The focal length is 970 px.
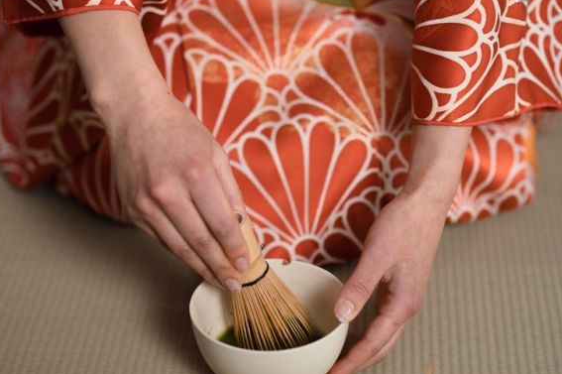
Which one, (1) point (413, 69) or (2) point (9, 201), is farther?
(2) point (9, 201)

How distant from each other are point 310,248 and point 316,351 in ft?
0.86

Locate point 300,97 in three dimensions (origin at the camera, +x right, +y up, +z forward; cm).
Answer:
(2, 11, 120)

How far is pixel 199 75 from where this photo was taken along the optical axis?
1195 mm

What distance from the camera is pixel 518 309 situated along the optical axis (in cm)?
115

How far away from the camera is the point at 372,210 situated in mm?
1191

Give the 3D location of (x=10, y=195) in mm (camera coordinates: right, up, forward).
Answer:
(-382, -13, 1377)

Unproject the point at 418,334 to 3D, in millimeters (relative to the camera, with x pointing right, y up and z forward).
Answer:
(160, -172, 1116)

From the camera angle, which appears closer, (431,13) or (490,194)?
(431,13)

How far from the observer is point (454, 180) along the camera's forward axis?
1.07 metres

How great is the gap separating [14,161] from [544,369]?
0.79 metres

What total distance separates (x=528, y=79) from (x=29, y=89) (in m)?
0.73

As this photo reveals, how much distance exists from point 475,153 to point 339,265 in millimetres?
226

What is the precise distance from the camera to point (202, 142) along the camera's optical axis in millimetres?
937

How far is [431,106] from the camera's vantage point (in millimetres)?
1071

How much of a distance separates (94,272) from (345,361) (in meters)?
0.39

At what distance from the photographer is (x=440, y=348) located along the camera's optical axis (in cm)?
110

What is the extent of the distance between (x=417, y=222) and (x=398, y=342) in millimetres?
163

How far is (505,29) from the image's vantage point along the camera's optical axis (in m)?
1.11

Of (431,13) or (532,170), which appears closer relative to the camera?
(431,13)

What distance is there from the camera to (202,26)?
1.23m
